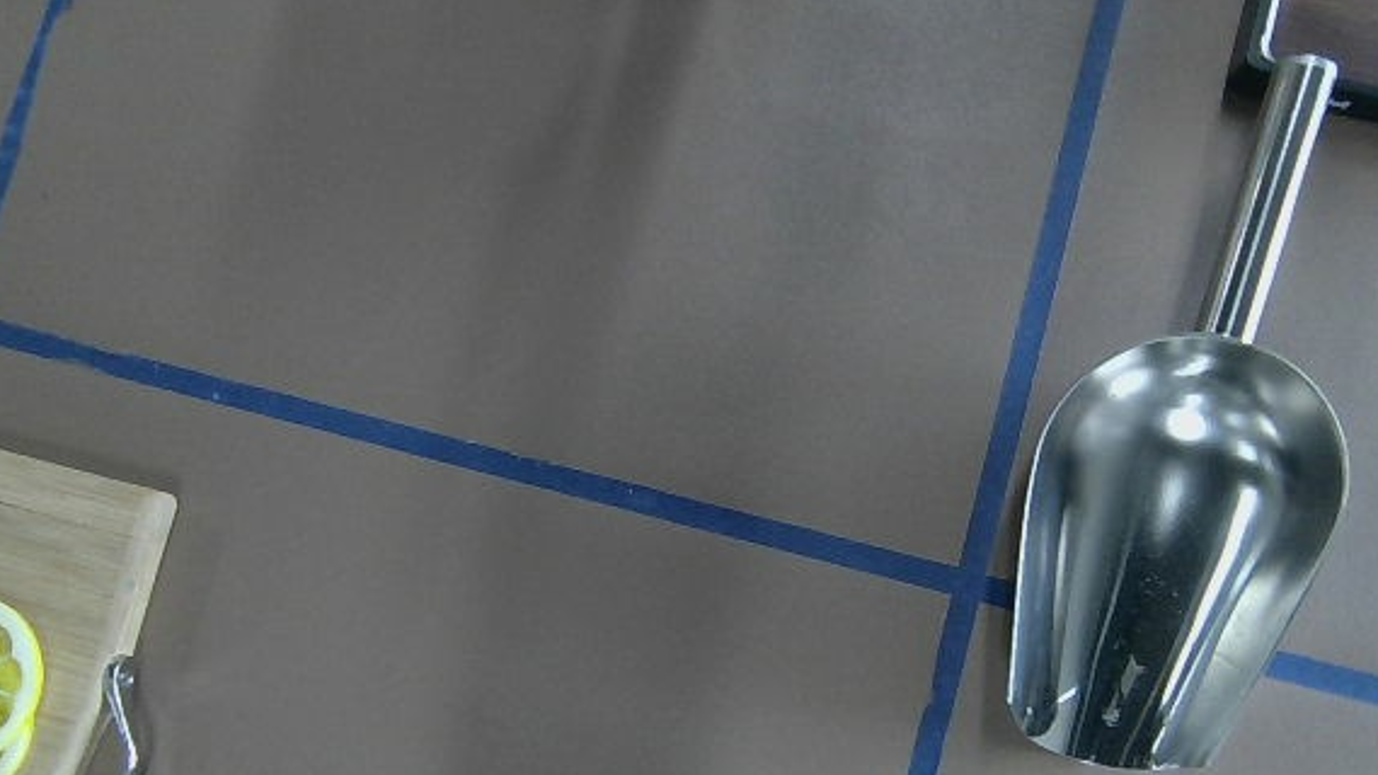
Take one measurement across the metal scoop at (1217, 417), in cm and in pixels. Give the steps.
Physical size ≈ 8.5 cm
Edges: (1094, 367), (1348, 470)
Size in pixels = √((1348 − 1094)² + (470 − 367)²) = 274 px
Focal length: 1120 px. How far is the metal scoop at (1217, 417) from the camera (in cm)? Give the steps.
Distance = focal length × physical size ÷ size in pixels = 1120 × 8.5 ÷ 274 = 34.7 cm
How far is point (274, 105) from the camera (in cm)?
43.7
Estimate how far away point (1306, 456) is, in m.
0.355
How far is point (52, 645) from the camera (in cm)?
40.2
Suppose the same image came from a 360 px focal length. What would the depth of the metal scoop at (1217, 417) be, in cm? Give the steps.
Distance = focal length × physical size ÷ size in pixels = 360 × 8.5 ÷ 274 = 11.2 cm
